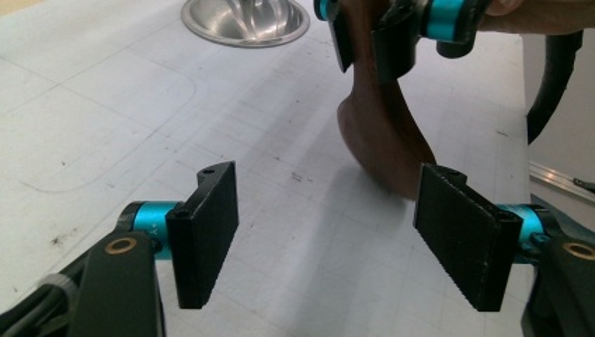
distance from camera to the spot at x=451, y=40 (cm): 10
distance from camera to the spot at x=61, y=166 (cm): 20
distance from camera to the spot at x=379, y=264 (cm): 18
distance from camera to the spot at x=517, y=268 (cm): 19
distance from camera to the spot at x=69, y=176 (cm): 20
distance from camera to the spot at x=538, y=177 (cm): 113
